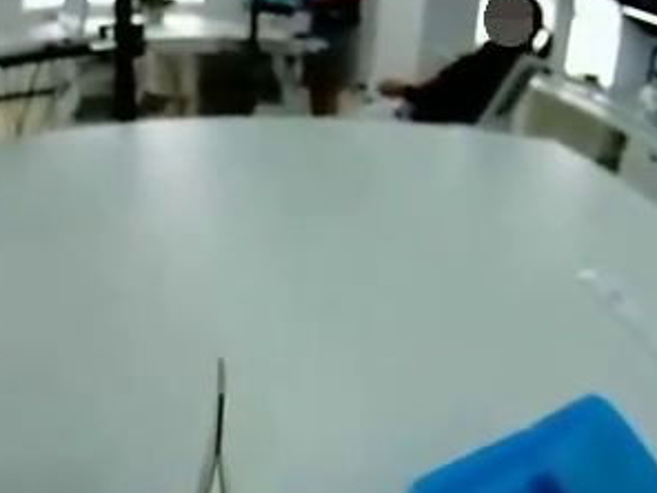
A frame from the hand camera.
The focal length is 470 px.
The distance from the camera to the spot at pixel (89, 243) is 31.0 centimetres.
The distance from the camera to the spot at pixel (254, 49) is 162.8 centimetres.
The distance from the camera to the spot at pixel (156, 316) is 25.7 centimetres.
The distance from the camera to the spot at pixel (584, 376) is 28.4 centimetres.
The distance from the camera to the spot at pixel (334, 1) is 210.3 centimetres.
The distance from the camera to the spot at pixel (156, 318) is 25.5 centimetres.
